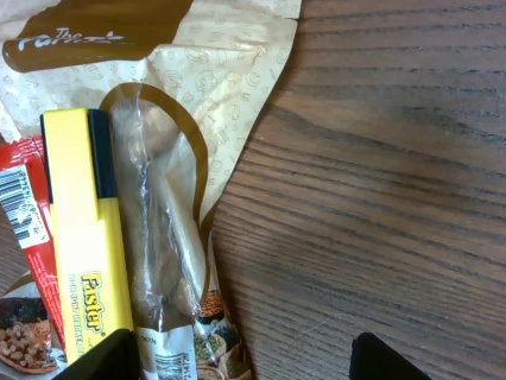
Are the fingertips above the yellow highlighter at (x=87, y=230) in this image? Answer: no
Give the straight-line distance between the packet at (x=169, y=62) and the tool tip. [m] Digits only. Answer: 0.099
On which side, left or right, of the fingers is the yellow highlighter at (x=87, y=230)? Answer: left
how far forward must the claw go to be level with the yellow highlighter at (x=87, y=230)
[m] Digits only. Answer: 0.052
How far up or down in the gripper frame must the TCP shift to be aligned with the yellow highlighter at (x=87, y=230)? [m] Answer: up: 0.006
